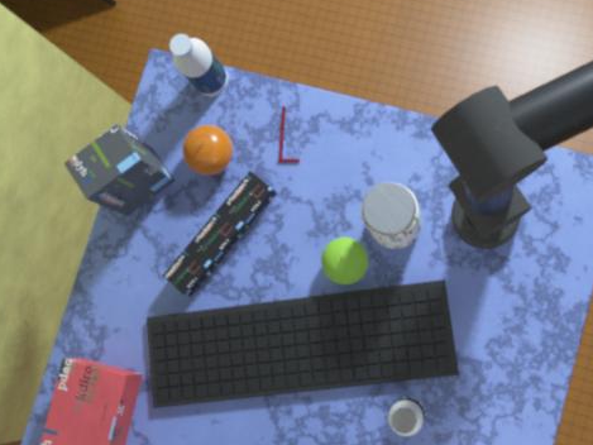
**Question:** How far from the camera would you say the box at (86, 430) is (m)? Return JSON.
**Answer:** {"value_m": 1.26}

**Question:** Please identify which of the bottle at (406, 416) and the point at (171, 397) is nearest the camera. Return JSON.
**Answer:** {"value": "bottle at (406, 416)"}

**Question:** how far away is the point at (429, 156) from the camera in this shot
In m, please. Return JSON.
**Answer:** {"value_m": 1.30}

